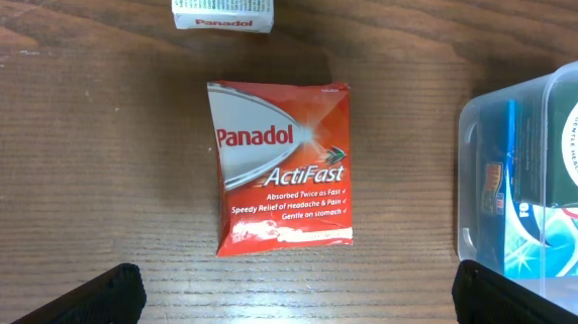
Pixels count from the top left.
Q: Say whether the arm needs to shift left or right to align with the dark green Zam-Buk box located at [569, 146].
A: right
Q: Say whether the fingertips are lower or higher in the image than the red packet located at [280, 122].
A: Lower.
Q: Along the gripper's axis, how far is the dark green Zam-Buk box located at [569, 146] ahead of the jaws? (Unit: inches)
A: 3
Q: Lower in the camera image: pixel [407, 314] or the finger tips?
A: Pixel [407, 314].
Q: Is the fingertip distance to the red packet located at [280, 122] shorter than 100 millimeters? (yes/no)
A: Yes.
